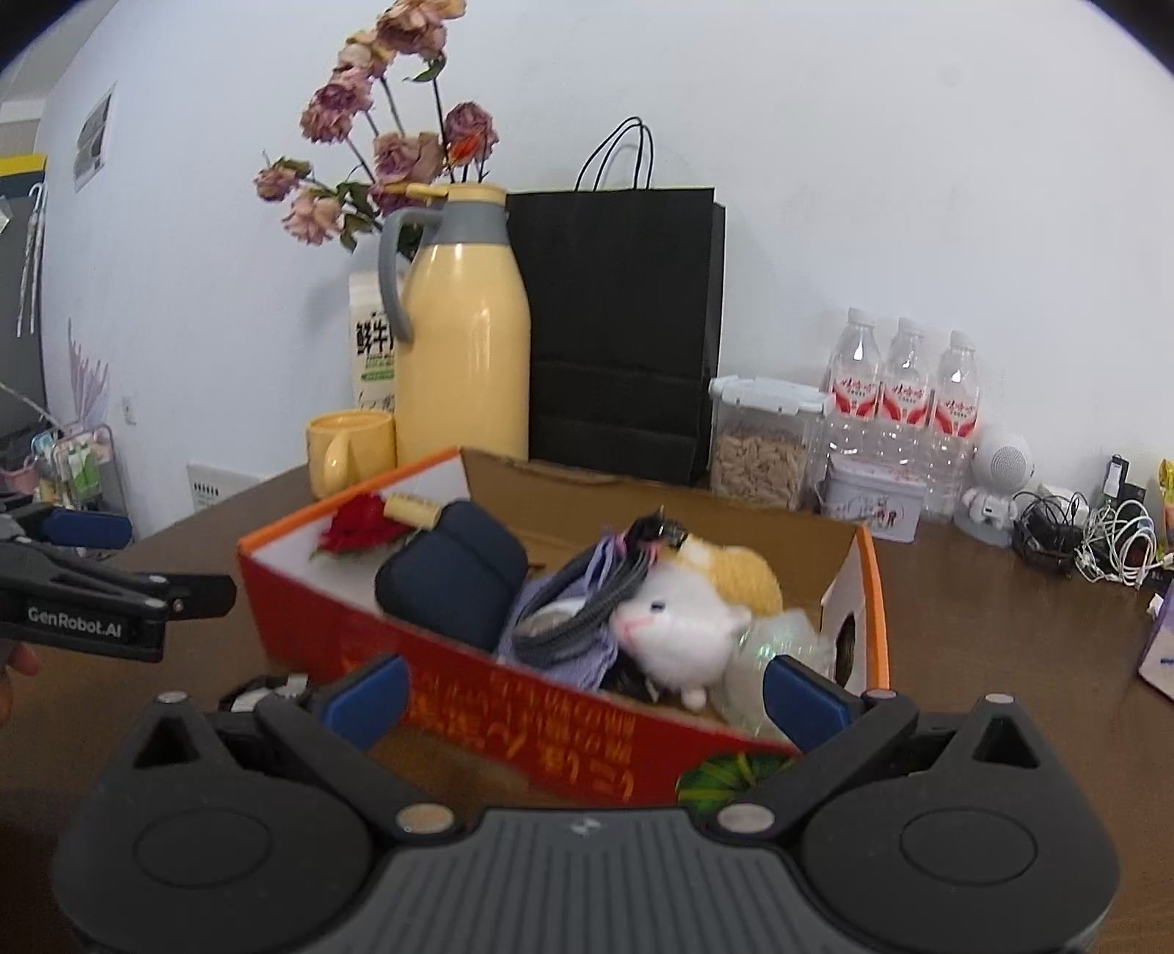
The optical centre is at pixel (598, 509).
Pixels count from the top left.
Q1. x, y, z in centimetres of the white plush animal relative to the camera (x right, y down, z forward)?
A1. (4.3, 4.8, 24.4)

